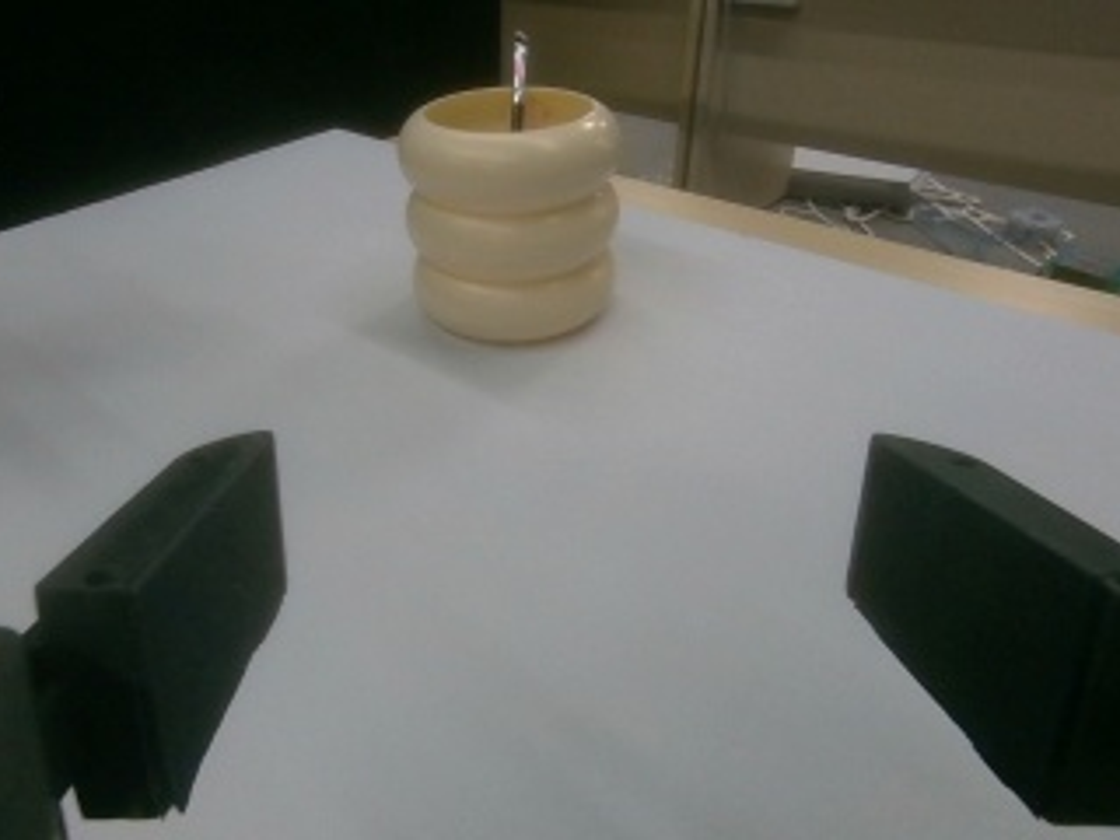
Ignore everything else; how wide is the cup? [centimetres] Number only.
9.8
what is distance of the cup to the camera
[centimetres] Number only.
32.7
